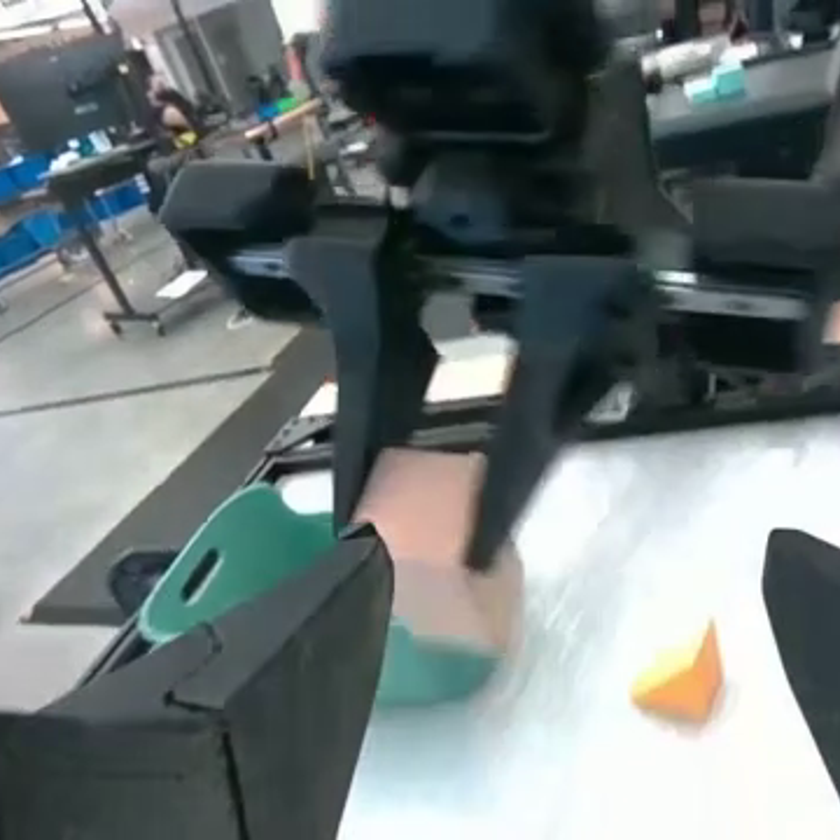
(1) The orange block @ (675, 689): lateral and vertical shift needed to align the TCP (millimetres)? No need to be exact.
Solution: Move 72 mm right and 202 mm down to align with the orange block @ (675, 689).
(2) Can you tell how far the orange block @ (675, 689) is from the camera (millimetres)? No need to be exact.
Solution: That's 384 mm.
